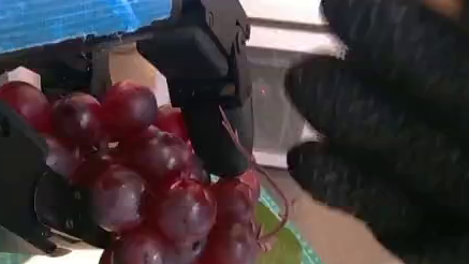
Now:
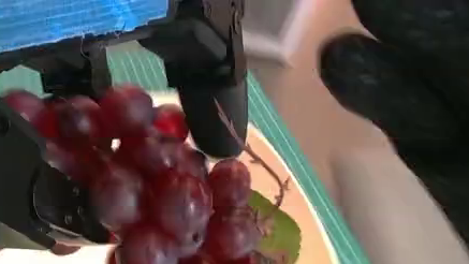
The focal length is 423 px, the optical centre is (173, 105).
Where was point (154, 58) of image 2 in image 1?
hidden
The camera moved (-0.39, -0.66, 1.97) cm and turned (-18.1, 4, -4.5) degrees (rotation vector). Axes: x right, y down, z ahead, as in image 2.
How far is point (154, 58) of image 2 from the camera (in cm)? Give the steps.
In image 1: hidden, so can't triangulate
Depth by eye ≈ 47.4 cm
